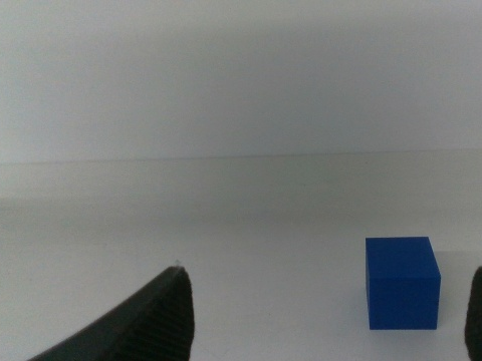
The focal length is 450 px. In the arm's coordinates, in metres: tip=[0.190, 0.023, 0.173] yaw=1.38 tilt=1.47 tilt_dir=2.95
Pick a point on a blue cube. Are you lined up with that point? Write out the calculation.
Blue cube: pixel (402, 282)
Where the gripper would land if lowered straight down: below the picture
Offset right in the picture ≈ 0.055 m
Offset up in the picture ≈ 0.162 m
Picture right, in the arm's axes = (cos(yaw), sin(yaw)) = (cos(1.38), sin(1.38)) = (0.190, 0.982)
Picture up, in the arm's axes = (-sin(yaw), cos(yaw)) = (-0.982, 0.190)
Move = offset right · picture right + offset up · picture up = 0.055 · (0.190, 0.982) + 0.162 · (-0.982, 0.190) = (-0.149, 0.085) m
New position = tip + move = (0.190, 0.023) + (-0.149, 0.085) = (0.041, 0.108) m
Length of the move = √((-0.149)² + 0.085²) = 0.172 m
Lined up (within 0.02 m)? 0.172 ≥ 0.02, so no
